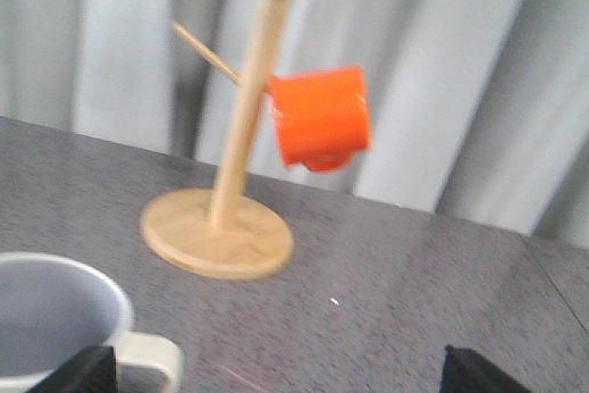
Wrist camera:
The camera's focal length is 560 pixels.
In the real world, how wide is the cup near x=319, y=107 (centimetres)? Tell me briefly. A gripper closing on the cup near x=319, y=107 needs an opening of about 7.0 centimetres.
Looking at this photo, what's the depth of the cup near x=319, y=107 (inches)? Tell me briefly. The distance between the lens and the cup near x=319, y=107 is 16.0 inches.
